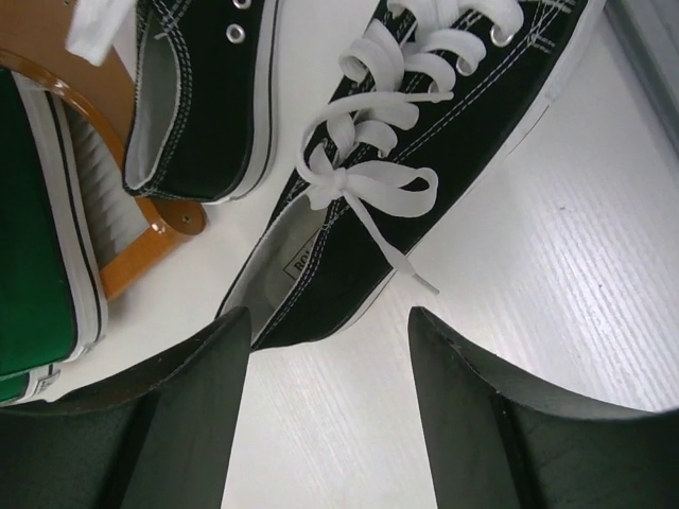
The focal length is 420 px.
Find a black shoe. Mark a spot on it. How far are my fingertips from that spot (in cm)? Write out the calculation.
Where the fingertips would meet: at (329, 314), depth ≈ 14.9 cm
Black shoe: at (202, 140), depth ≈ 20.6 cm
Ahead = object depth - fingertip depth = 20.6 - 14.9 = 5.7 cm
Right of the fingertips ≈ -6.4 cm
Down from the fingertips ≈ -7.9 cm
Total distance = √(ahead² + right² + down²) = √(5.7² + (-6.4)² + (-7.9)²) = 11.7 cm
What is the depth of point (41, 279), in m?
0.253
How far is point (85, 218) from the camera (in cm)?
28.4
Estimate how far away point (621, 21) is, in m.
0.179
